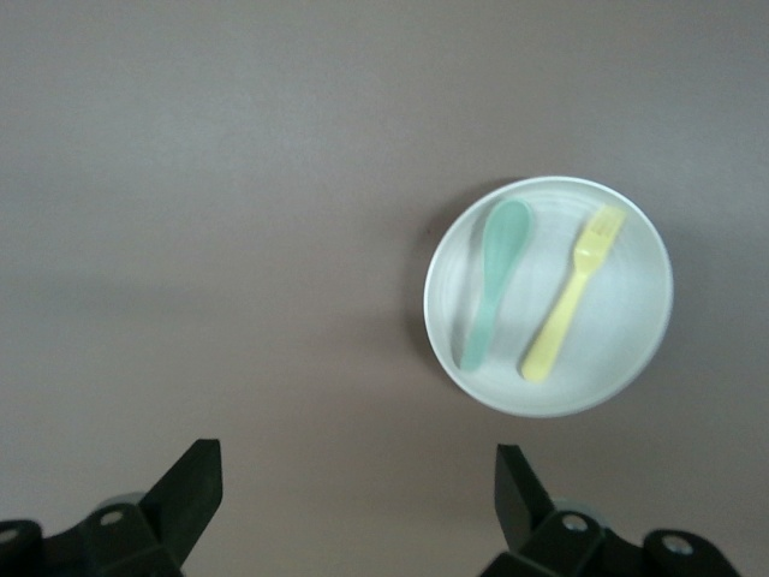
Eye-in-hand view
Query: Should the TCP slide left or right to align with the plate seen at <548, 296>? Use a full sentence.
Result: With respect to the fingers, the plate seen at <548, 296> is located on the right.
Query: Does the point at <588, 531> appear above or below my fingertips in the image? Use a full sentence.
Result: In the image, the point at <588, 531> is below the fingertips.
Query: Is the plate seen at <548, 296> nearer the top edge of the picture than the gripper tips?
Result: Yes.
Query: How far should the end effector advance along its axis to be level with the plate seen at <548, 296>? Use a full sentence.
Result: The plate seen at <548, 296> lies ahead of the gripper tips, along the gripper axis, by 242 mm.
